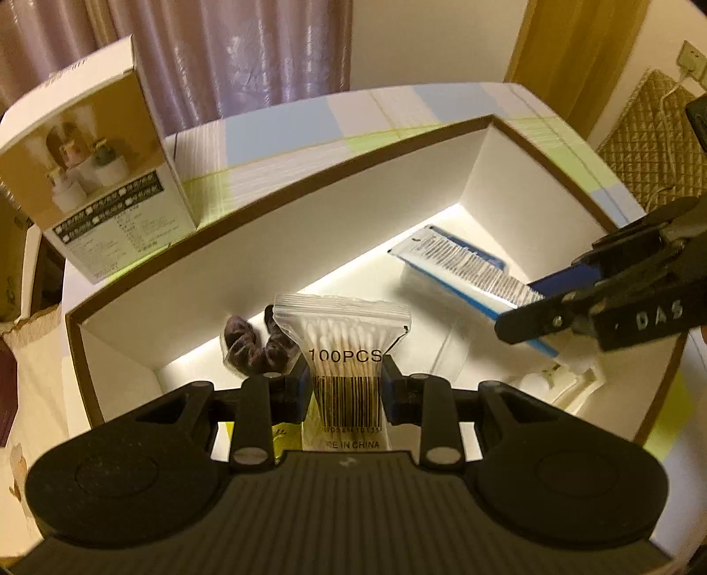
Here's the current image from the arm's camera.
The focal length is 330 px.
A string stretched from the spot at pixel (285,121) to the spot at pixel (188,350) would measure 31.3 cm.
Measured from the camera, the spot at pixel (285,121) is 39.5 cm away.
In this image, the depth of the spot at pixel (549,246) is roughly 25.1 cm.
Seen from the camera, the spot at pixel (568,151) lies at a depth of 41.1 cm.
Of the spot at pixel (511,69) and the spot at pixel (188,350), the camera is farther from the spot at pixel (511,69).
